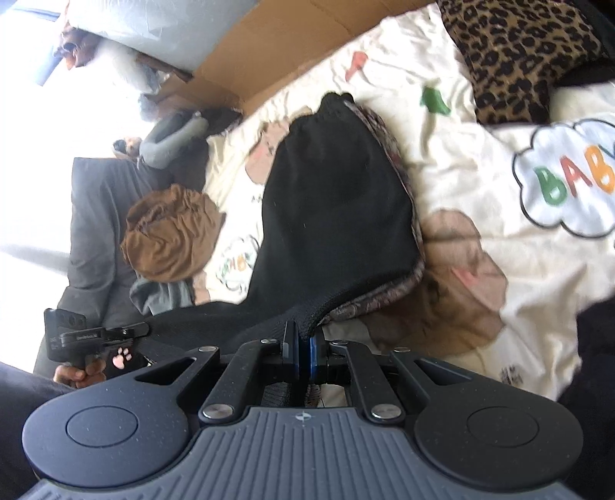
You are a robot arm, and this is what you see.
1. Farther one, the spot at (435, 103) or the spot at (187, 298)?
The spot at (187, 298).
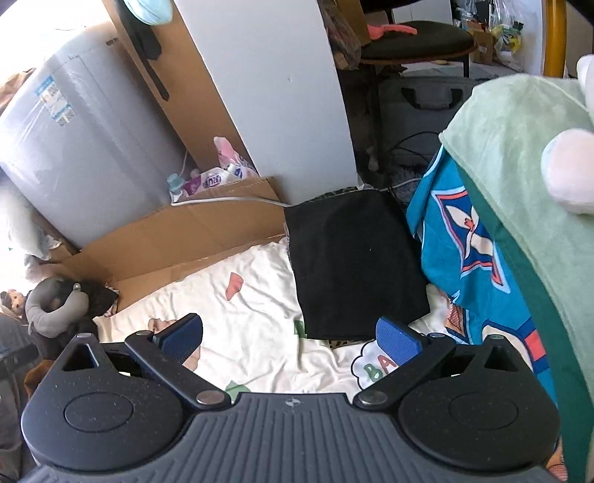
2. Farther one, the spot at (331, 111) or the spot at (484, 189)?
The spot at (331, 111).
